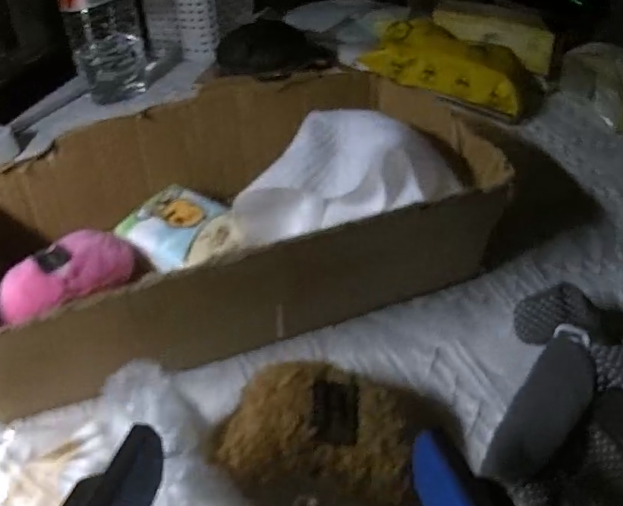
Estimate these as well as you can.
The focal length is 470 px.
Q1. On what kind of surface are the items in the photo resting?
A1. The items are resting on a pale, wrinkled surface that appears to be covered with cloth.

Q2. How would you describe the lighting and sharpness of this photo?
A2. Dim and somewhat blurry.

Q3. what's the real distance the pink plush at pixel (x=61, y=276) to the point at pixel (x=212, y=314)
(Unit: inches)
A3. 3.1 inches

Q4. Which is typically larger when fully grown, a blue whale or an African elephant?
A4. A blue whale is typically far larger than an African elephant.

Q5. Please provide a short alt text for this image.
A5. A low-cut cardboard box holds a pink plush item, a colorful printed item and white fabric, with assorted objects around it.

